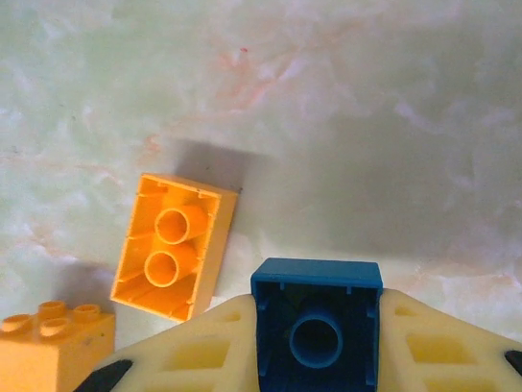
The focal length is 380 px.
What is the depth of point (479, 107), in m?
0.144
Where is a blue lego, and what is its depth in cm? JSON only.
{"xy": [317, 330], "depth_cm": 9.2}
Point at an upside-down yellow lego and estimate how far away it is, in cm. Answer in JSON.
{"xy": [176, 246], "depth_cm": 13.9}
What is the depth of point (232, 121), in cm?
15.6
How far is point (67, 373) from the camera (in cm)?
13.2
